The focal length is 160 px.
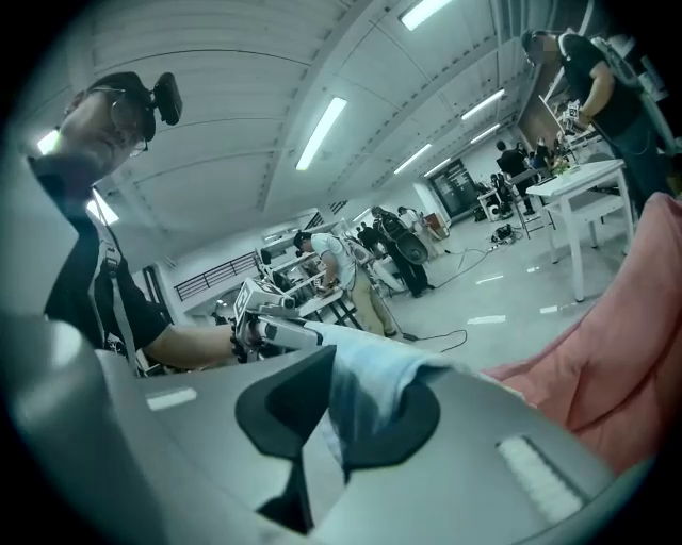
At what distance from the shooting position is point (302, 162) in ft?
6.699

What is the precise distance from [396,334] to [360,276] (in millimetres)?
767

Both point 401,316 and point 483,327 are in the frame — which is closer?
point 483,327

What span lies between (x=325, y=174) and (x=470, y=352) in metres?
3.601

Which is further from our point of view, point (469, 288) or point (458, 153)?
point (458, 153)

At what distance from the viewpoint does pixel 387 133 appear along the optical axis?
250.5 cm

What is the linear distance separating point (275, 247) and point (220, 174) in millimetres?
1353

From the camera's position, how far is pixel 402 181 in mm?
4254

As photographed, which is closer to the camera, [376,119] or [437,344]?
[437,344]

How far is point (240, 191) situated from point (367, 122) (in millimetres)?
2405

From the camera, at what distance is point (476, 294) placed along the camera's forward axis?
1407mm

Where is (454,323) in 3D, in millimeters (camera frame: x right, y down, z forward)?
(997, 508, 1256)

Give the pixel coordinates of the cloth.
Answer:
(367, 389)

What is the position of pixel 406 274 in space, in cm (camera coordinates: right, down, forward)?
(87.8, 9.7, 220.5)

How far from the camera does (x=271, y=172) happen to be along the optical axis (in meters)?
2.189

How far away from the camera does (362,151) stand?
9.640ft

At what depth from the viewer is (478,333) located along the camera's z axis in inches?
38.01

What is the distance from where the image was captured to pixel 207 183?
64.61 inches
